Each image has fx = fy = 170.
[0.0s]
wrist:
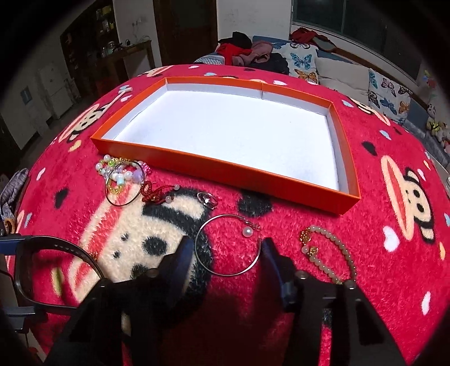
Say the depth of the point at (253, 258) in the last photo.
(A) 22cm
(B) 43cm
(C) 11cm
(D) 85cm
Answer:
(C)
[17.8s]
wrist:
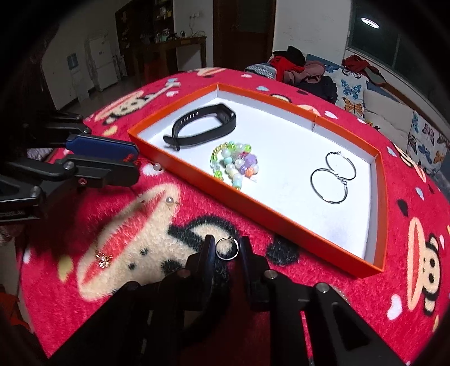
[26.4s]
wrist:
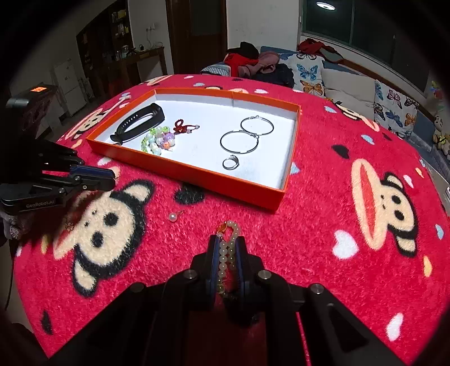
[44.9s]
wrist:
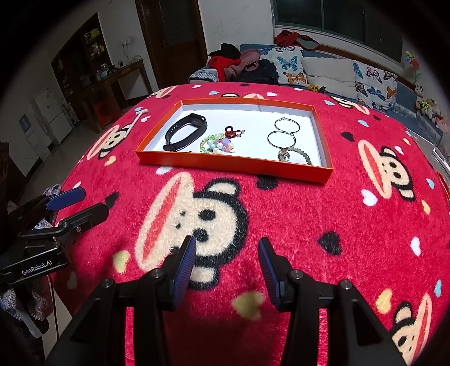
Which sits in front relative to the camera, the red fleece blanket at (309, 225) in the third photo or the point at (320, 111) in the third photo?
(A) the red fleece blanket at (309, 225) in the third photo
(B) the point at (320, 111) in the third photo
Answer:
(A)
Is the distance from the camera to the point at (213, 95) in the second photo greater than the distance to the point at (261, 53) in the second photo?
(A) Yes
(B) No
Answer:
(B)
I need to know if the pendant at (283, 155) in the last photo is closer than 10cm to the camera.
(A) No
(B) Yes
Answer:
(A)
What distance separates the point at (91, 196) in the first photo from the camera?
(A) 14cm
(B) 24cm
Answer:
(A)
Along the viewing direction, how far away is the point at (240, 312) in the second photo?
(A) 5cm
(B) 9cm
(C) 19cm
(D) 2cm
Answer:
(B)
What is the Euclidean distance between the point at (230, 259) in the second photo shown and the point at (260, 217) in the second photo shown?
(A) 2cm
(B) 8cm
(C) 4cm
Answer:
(C)
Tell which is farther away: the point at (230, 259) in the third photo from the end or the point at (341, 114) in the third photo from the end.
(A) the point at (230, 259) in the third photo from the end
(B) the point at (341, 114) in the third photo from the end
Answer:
(B)
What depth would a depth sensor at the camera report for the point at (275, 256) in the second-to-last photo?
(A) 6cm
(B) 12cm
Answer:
(B)
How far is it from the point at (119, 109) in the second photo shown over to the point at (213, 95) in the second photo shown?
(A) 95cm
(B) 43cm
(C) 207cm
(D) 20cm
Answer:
(D)
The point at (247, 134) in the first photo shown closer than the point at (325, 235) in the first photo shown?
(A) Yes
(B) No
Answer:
(B)
